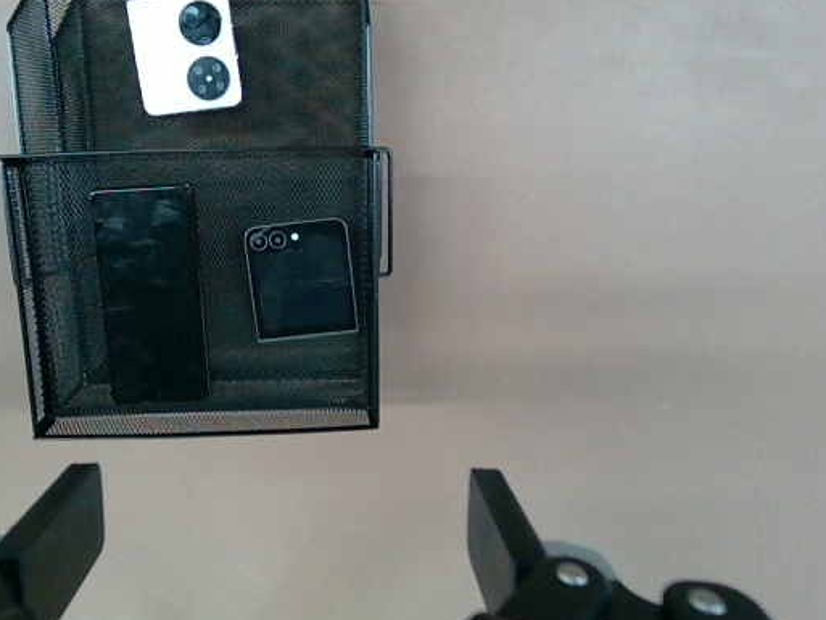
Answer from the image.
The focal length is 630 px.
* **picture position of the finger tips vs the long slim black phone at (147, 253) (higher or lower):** lower
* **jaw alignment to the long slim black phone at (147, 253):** 0.115m to the left, then 0.031m up
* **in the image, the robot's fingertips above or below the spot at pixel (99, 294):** below
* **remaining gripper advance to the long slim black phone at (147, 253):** 0.273m
